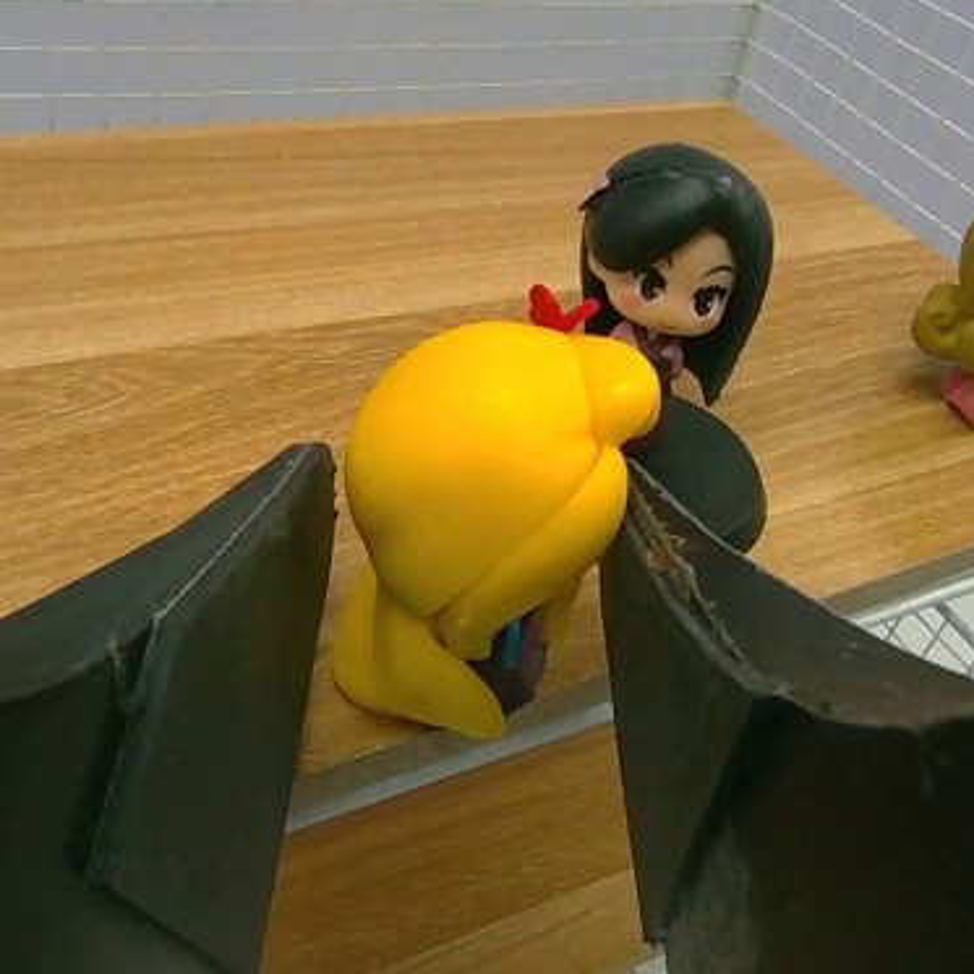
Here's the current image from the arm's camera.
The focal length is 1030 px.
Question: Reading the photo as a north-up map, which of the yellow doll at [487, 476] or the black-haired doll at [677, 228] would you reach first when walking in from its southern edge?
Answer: the yellow doll

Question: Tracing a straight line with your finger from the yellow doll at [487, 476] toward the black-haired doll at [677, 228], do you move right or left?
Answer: right

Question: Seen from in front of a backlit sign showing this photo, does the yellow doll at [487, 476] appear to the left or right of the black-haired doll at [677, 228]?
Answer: left

